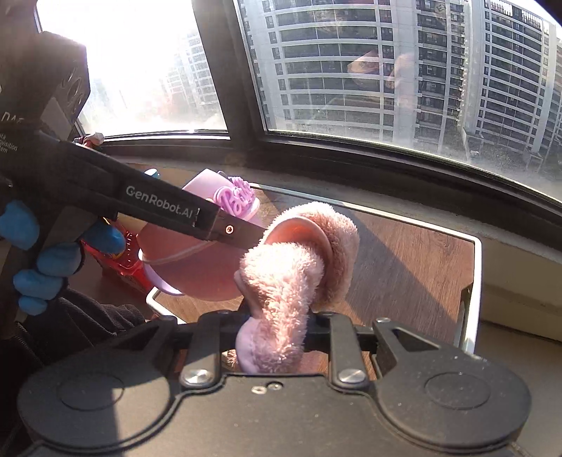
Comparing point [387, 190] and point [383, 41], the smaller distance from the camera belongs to point [383, 41].
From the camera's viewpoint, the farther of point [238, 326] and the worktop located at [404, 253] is the worktop located at [404, 253].
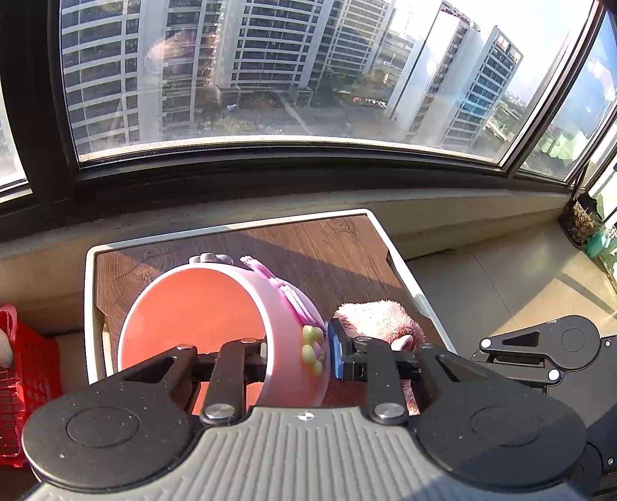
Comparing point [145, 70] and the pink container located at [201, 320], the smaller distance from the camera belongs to the pink container located at [201, 320].
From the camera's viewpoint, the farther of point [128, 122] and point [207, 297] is point [128, 122].
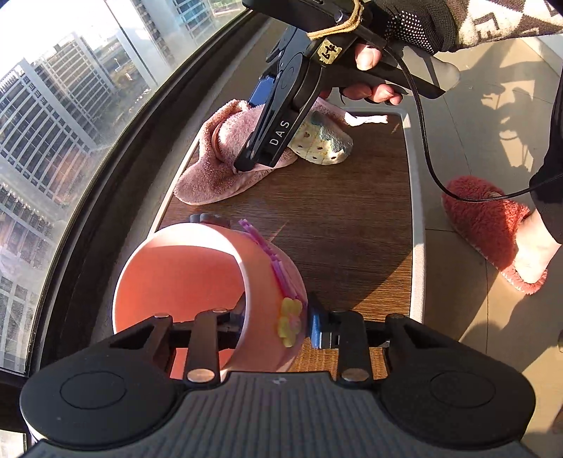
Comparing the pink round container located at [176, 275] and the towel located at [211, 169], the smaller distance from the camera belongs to the pink round container.
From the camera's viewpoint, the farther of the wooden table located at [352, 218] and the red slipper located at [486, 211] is the red slipper.
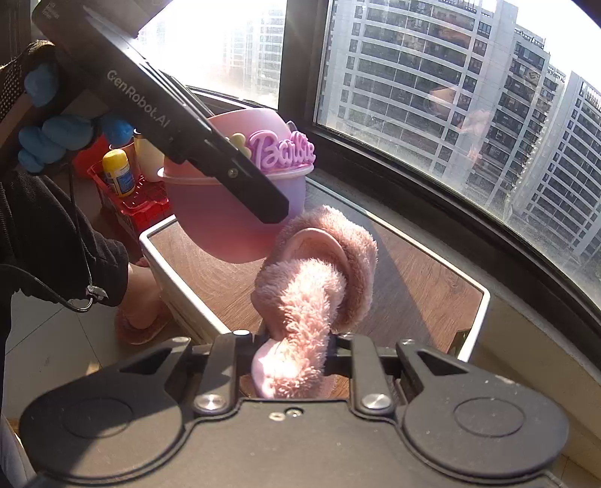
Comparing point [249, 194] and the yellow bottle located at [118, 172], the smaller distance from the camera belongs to point [249, 194].
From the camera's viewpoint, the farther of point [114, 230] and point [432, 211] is point [114, 230].
